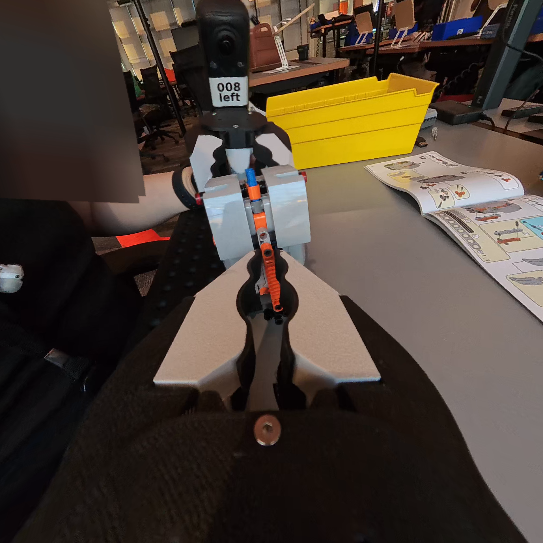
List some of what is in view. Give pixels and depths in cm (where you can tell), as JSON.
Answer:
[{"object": "grey worktop", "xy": [382, 279], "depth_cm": 22.5}, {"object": "dark wristband", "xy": [180, 191], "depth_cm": 33.5}, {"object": "thin orange beam", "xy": [271, 276]}, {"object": "open booklet", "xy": [470, 205], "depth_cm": 27.8}, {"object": "yellow bin", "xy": [349, 129], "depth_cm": 39.7}]

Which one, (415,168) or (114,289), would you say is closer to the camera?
(114,289)

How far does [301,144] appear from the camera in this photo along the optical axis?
0.416m

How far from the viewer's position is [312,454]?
1.83 inches

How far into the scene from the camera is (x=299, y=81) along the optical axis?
53.91 inches

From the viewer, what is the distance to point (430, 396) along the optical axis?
60 mm

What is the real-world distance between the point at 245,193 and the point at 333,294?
9.2cm

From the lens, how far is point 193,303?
0.300ft

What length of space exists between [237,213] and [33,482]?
0.237m

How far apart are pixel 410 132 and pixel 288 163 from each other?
1.103ft

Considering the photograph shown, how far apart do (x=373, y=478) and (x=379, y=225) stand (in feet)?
0.946

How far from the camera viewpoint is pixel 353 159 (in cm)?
43.8

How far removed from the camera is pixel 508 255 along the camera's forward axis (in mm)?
217

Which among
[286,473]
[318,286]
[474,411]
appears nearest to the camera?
[286,473]

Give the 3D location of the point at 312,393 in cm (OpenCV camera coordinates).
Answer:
(1.3, 3.8, 7.1)

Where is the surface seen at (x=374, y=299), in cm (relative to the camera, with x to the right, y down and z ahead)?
(9.5, 2.6, 21.0)

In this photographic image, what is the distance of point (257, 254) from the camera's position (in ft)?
0.413

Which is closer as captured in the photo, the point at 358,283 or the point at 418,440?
the point at 418,440
